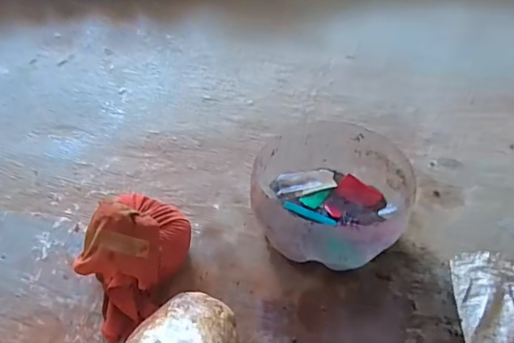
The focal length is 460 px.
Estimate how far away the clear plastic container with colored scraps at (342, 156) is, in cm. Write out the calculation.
Edges: (250, 193), (416, 193)
Real size ≈ 27.7 cm
Size in the image = 416 − 250 = 166 px
Distance from the camera = focal length × real size ÷ size in the image = 460 × 27.7 ÷ 166 = 76.8 cm
